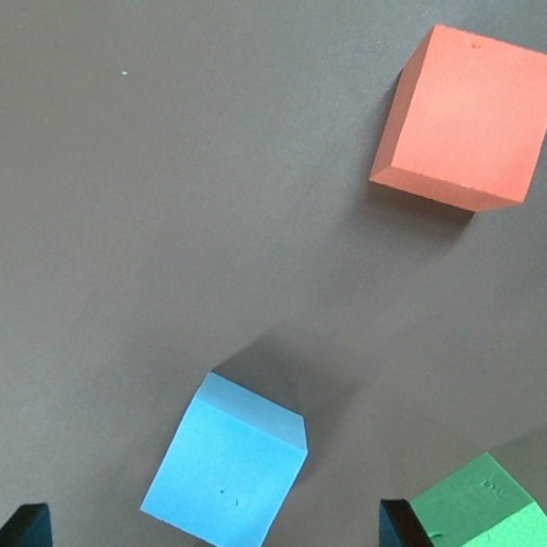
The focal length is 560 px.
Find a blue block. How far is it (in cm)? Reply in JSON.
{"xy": [235, 458], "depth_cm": 25.7}
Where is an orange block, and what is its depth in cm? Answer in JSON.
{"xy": [474, 101], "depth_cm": 23.5}
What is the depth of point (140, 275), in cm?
30.9
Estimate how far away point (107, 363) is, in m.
0.32
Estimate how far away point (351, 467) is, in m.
0.31
